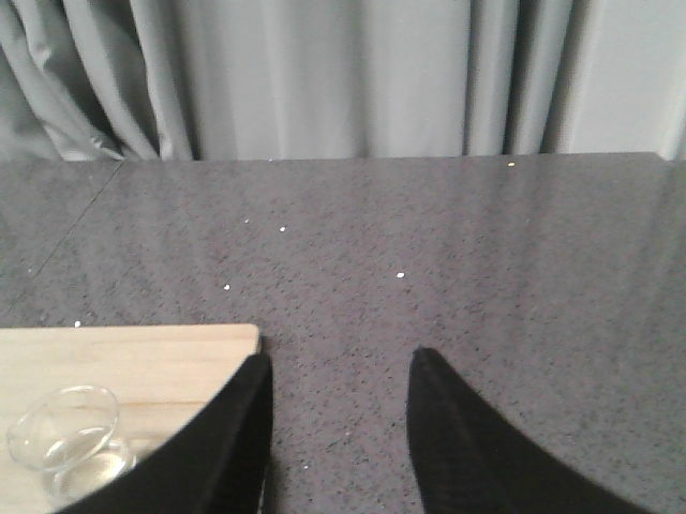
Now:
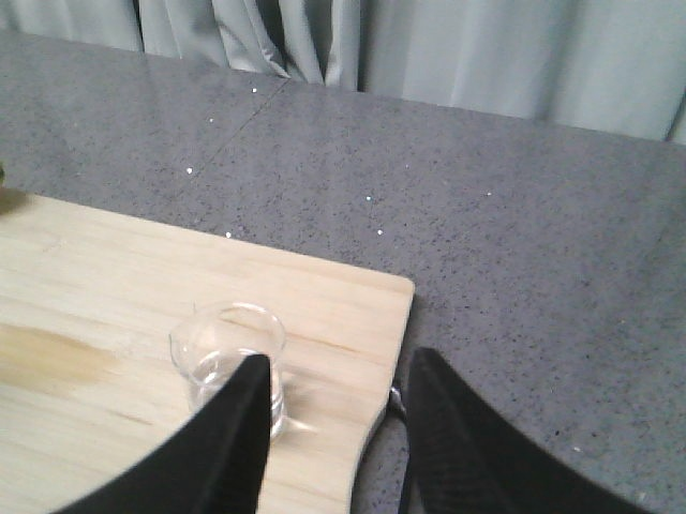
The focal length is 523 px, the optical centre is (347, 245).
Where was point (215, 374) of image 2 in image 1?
[68, 458]
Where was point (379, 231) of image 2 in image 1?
[227, 287]
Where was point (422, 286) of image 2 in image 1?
[270, 327]
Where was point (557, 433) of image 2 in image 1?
[393, 423]
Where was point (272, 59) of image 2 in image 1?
[103, 145]
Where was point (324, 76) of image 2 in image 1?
[158, 152]
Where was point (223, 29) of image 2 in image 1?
[47, 126]
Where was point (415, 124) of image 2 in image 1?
[251, 181]
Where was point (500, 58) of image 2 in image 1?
[312, 111]
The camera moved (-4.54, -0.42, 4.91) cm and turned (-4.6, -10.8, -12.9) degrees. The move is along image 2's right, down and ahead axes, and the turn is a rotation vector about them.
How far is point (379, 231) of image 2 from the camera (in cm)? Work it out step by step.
Same point in image 1: (227, 287)
Lens distortion: small
Without the rotation = (227, 287) rotated by (4.6, 10.8, 12.9) degrees = (325, 228)
Shift in x = 325 - 379 = -54 px
Pixels from centre = 325 - 347 = -22 px
Depth = (focal length * move right - pixels from centre * move ahead) / shift = (523 * (-4.54) - (-22) * 4.91) / (-54) = (-2374.42 - (-108.02)) / (-54) = -2266.4 / (-54) = 42.0 cm
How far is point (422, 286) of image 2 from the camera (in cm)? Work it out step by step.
Same point in image 1: (270, 327)
Lens distortion: small
Without the rotation = (270, 327) rotated by (4.6, 10.8, 12.9) degrees = (357, 276)
Shift in x = 357 - 422 = -65 px
Pixels from centre = 357 - 347 = 10 px
Depth = (focal length * move right - pixels from centre * move ahead) / shift = (523 * (-4.54) - 10 * 4.91) / (-65) = (-2374.42 - 49.1) / (-65) = -2423.52 / (-65) = 37.3 cm
